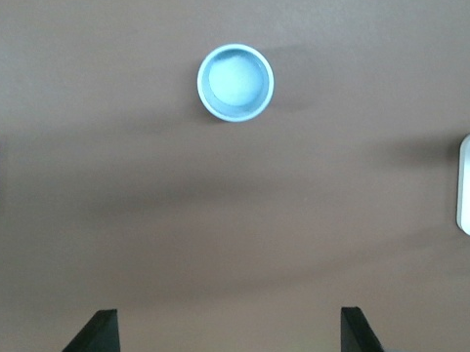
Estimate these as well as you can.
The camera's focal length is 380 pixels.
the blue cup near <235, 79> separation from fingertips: 405 millimetres
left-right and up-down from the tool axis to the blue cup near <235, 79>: left: 14 millimetres; up: 153 millimetres
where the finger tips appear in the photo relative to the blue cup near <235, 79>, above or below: below
